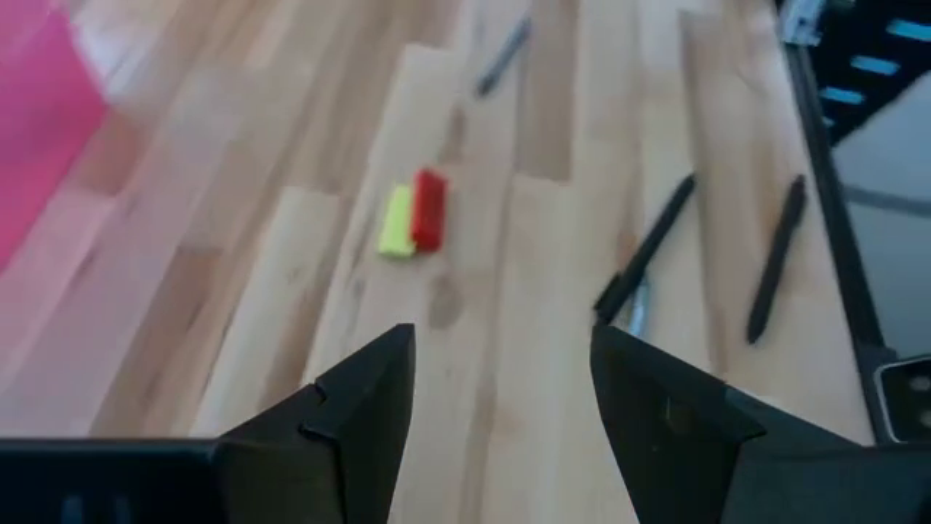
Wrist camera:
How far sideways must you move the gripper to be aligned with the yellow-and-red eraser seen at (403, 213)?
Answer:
51 millimetres left.
